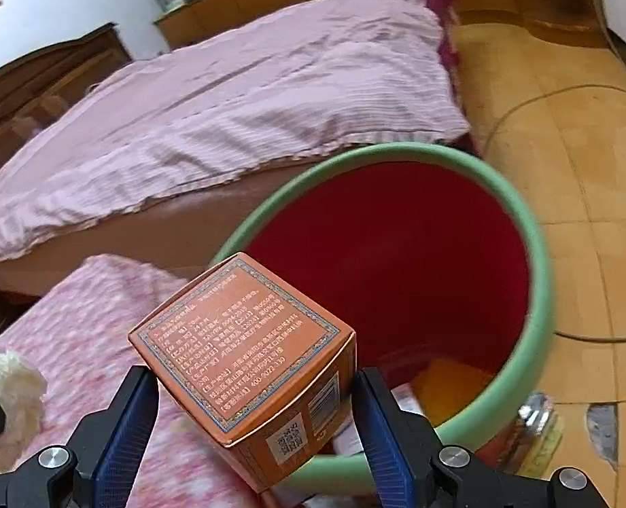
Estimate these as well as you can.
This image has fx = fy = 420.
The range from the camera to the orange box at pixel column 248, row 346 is 4in.
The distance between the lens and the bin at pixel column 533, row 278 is 8in.
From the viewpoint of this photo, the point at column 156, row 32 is 119in away.
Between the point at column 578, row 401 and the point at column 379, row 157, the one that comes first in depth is the point at column 379, row 157.
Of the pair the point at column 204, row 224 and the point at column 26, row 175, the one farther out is the point at column 26, row 175.
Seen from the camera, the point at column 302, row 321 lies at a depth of 4in.
